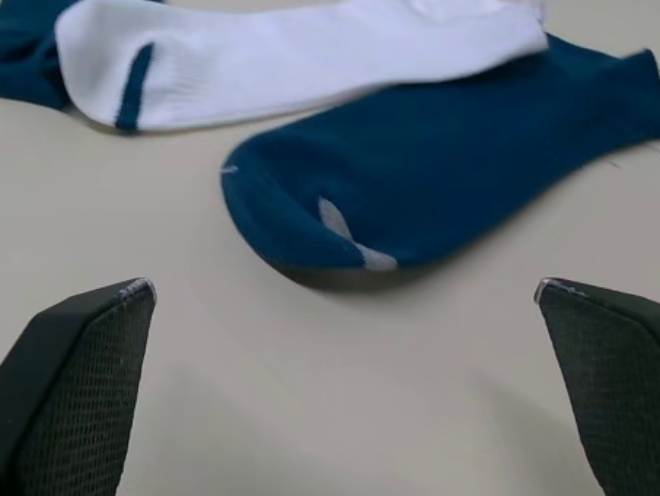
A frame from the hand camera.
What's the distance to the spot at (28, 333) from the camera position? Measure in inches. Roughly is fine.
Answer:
3 in, roughly.
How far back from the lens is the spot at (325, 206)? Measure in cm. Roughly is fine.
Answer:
Looks like 17 cm.
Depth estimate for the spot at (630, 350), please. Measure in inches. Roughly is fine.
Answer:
3 in, roughly.
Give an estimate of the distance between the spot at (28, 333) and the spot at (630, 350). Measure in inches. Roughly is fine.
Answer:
roughly 3 in
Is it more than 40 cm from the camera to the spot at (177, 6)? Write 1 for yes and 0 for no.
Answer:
0
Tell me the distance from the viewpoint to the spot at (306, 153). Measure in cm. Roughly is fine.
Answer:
The camera is 19 cm from the spot at (306, 153).
